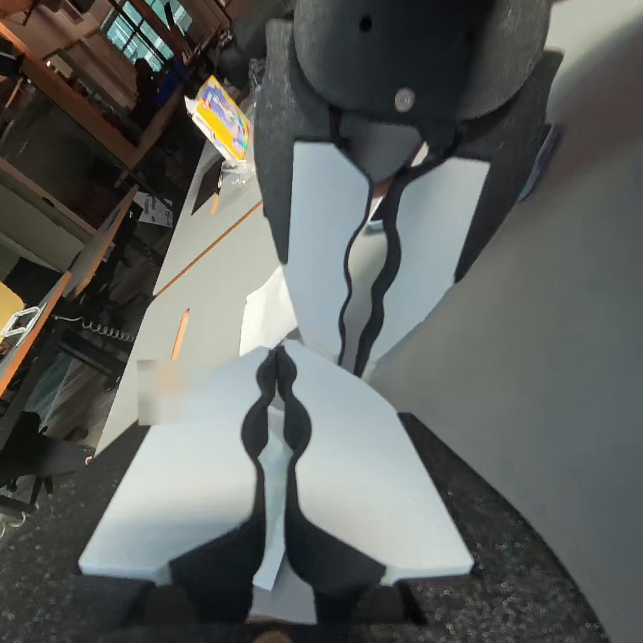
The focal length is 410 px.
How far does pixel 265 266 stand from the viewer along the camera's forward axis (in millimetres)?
563

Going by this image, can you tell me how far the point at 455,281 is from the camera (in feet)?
0.533

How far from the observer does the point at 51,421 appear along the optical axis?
3.534 m

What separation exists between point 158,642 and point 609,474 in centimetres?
20.4

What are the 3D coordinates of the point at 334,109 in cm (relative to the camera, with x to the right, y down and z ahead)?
(0.3, -6.8, 14.8)

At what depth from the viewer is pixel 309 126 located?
0.145m

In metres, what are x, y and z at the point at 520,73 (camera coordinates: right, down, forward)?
(0.057, -0.071, 0.140)

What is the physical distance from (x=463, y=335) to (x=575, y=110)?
0.203 metres

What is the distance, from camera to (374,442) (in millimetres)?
86

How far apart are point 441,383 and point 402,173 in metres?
0.142

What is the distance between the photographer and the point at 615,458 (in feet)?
0.621

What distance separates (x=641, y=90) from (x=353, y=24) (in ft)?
0.939

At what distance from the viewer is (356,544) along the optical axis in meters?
0.063

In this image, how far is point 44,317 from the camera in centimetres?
183.6

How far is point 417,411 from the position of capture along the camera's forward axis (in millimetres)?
267

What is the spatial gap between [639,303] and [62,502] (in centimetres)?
26.5

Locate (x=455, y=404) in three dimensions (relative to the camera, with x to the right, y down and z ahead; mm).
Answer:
(79, 53, 255)

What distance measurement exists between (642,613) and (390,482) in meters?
0.150
